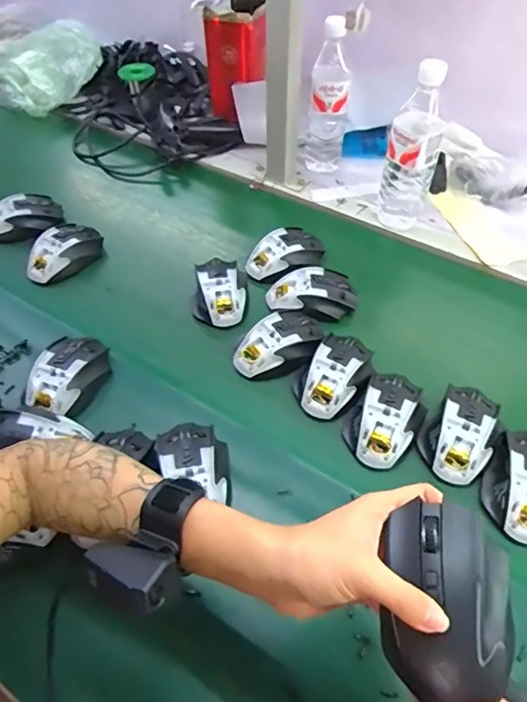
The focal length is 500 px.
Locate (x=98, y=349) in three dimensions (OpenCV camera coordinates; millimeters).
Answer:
(-193, -2, 585)

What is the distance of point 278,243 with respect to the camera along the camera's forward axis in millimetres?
706

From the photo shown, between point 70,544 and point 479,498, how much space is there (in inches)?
15.76

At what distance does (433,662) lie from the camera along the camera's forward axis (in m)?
0.293

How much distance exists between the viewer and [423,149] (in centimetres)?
66.1

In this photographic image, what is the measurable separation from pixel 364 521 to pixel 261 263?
1.506 ft

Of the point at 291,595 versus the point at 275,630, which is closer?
the point at 291,595

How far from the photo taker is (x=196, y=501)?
0.348 metres

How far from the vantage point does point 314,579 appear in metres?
0.287

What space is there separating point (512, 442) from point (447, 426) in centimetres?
6.6

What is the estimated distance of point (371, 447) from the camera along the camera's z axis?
1.715ft

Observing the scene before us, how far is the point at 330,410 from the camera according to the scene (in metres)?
0.559

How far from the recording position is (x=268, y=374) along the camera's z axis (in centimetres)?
59.5

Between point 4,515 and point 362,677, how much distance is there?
0.304 metres

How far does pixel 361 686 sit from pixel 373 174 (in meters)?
0.736

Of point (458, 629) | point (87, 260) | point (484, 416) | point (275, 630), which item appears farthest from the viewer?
point (87, 260)

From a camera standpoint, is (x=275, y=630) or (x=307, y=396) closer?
(x=275, y=630)

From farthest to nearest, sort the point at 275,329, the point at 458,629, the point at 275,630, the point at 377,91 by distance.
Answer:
1. the point at 377,91
2. the point at 275,329
3. the point at 275,630
4. the point at 458,629

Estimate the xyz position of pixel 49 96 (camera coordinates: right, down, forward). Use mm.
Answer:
(-409, -487, 956)

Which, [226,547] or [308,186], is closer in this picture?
[226,547]

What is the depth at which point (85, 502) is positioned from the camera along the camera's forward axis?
1.222 ft

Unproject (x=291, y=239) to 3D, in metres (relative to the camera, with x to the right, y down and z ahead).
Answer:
(0.040, -0.158, 0.707)

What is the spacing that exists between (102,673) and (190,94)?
1009 millimetres
